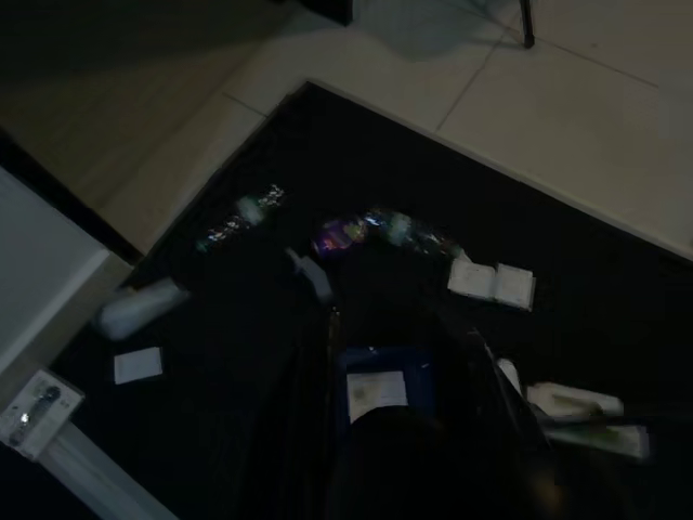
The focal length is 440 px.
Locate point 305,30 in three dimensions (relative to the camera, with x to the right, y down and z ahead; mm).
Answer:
(-104, -586, 1122)

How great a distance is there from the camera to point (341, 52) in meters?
1.087

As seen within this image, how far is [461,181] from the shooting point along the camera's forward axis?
3.012 feet

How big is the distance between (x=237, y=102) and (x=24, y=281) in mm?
587

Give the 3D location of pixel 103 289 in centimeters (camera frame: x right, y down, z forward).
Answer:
(-45.4, 5.3, 82.7)

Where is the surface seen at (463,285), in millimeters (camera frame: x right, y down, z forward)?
(215, 45, 816)

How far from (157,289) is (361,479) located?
2.617 ft

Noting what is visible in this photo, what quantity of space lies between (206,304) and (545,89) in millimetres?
884

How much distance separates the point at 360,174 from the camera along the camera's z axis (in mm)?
934

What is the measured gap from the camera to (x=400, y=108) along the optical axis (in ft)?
3.307

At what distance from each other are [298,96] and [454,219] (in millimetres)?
467

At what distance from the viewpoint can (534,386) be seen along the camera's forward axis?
74.3 cm

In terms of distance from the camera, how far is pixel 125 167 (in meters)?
0.973

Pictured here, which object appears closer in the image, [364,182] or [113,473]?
[113,473]

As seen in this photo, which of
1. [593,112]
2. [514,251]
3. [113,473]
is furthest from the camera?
[593,112]

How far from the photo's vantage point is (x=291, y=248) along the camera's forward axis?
86.8 centimetres

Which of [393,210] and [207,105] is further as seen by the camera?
[207,105]

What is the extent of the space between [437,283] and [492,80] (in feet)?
1.755

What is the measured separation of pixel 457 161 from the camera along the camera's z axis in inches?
36.93

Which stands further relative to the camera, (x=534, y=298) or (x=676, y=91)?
(x=676, y=91)

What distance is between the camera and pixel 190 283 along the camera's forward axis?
850mm

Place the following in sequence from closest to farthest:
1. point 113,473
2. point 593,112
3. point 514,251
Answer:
1. point 113,473
2. point 514,251
3. point 593,112

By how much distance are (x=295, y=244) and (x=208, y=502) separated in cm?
46.5
